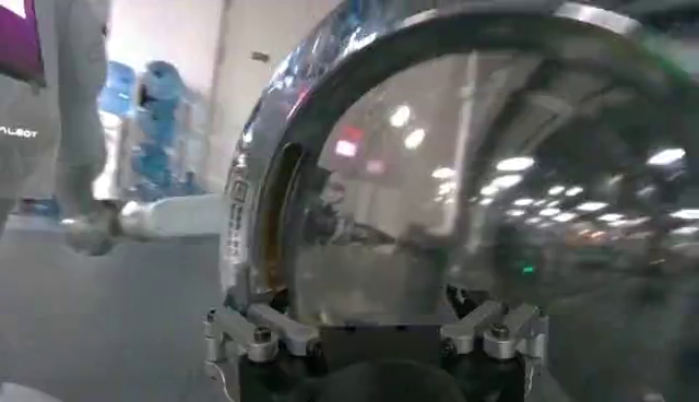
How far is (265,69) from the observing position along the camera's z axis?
3253 millimetres

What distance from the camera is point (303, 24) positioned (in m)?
3.251

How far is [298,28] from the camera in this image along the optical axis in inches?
127.87
